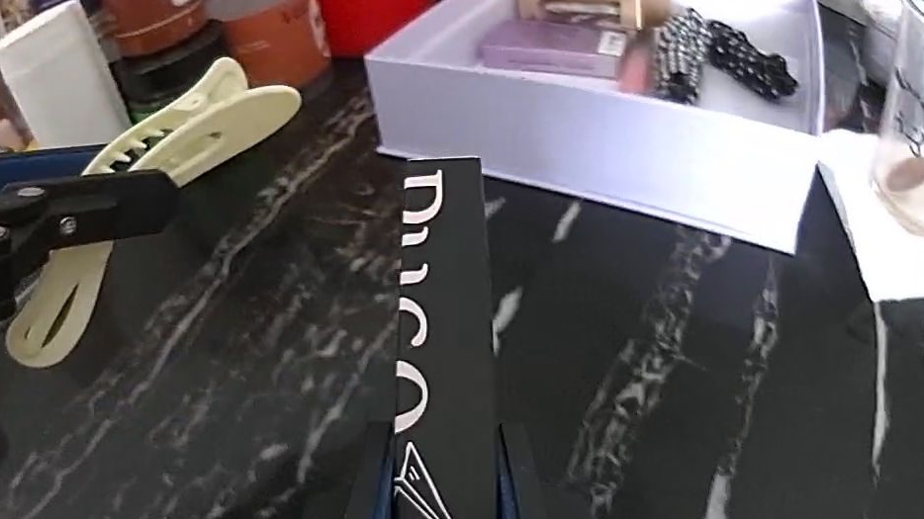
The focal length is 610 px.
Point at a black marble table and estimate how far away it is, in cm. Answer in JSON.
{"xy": [805, 396], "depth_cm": 19.2}
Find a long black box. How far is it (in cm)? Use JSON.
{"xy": [444, 357], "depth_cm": 11.2}
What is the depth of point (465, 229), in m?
0.130
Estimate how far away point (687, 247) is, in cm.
25.2
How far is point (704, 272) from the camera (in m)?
0.241
